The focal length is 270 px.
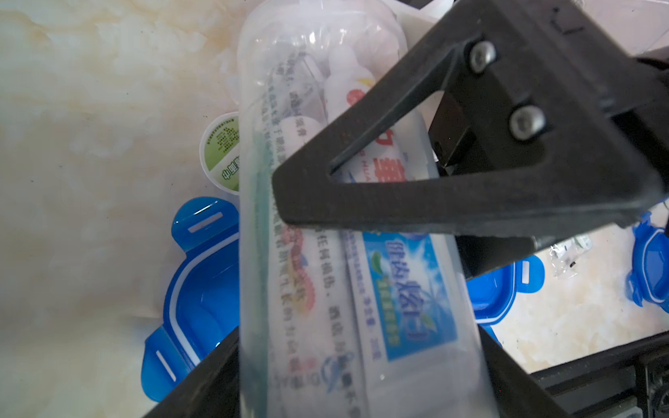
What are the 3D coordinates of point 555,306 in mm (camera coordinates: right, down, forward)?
(217, 89, 255)

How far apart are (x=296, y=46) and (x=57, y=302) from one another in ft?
0.537

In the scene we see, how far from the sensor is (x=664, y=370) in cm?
29.4

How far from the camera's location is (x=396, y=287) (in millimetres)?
66

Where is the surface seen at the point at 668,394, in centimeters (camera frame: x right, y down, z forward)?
(37.4, 19.5, 28.9)

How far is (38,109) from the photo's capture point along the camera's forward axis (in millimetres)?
141

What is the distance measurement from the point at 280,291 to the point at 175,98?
141mm

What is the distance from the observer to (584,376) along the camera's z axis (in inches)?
10.45

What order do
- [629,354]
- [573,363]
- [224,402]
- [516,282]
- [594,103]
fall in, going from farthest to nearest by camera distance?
[629,354], [573,363], [516,282], [224,402], [594,103]

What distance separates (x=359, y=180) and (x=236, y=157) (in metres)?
0.115

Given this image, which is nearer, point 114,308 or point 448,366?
point 448,366

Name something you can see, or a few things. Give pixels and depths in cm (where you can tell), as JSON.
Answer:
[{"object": "full canister", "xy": [283, 41], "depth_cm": 9.6}, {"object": "table", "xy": [70, 103], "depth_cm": 14.4}, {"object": "clear-wrapped packet", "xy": [298, 284]}, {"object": "white bottle", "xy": [340, 79], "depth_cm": 8.8}, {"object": "round green-labelled tub", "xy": [222, 154], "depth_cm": 16.3}, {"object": "toothpaste tube", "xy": [407, 292], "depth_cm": 6.6}]

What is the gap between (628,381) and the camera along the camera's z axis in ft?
0.944

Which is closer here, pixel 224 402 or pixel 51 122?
pixel 224 402

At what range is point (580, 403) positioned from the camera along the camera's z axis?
262 mm

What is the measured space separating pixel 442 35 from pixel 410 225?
51mm

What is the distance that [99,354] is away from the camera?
151 millimetres

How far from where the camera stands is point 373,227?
0.064 m
